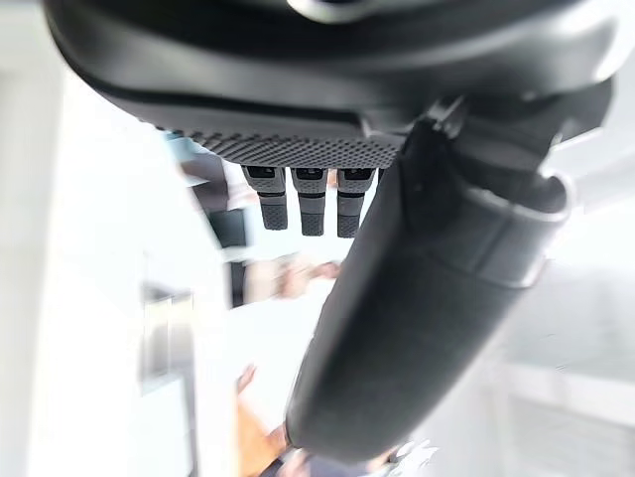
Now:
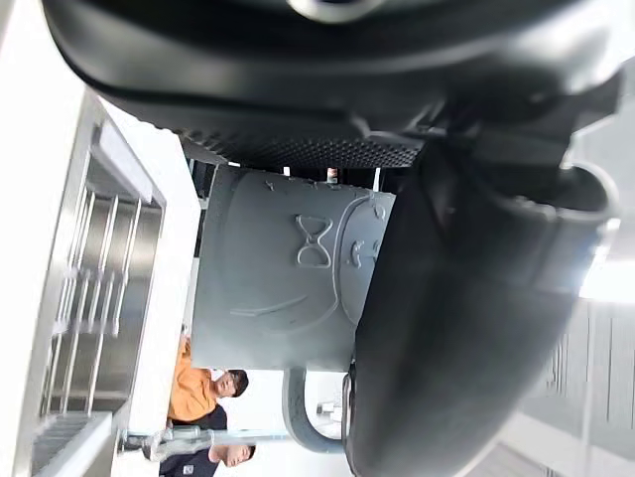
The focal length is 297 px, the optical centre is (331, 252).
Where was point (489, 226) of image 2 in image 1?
on the gripper
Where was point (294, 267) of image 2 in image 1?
out of view
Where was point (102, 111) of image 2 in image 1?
[154, 255]
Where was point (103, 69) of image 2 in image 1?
on the gripper
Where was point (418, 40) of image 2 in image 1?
on the gripper
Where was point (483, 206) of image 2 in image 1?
on the gripper
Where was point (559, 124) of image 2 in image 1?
on the gripper
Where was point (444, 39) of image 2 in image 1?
on the gripper
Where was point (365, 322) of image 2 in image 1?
on the gripper
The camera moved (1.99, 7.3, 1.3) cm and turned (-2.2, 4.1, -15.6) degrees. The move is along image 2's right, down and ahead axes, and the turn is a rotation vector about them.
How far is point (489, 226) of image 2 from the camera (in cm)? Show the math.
In image 1: it moves with the camera, so can't triangulate
Depth by eye ~ 4.3 cm
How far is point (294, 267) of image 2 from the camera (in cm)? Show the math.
In image 1: out of view, so can't triangulate
Depth by eye ~ 8.6 cm
